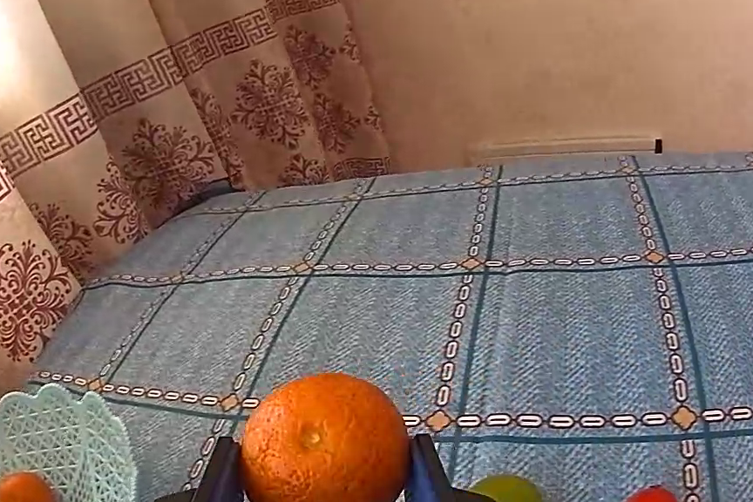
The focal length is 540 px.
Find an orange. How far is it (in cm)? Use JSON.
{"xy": [326, 448], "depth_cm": 10.6}
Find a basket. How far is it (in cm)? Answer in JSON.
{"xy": [55, 432], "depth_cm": 29.7}
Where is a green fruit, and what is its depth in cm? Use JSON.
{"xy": [519, 499], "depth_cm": 18.8}
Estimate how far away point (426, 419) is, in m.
0.268
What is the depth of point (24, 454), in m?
0.300
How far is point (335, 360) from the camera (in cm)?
31.9
